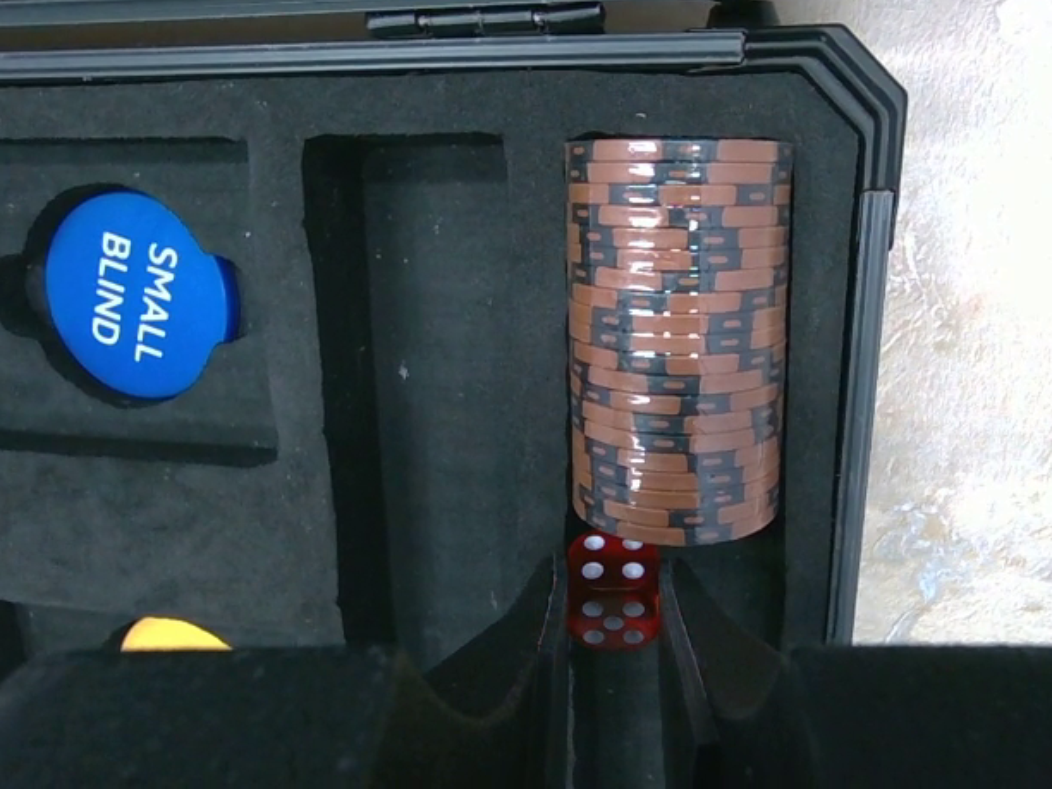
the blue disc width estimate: 1.8 inches
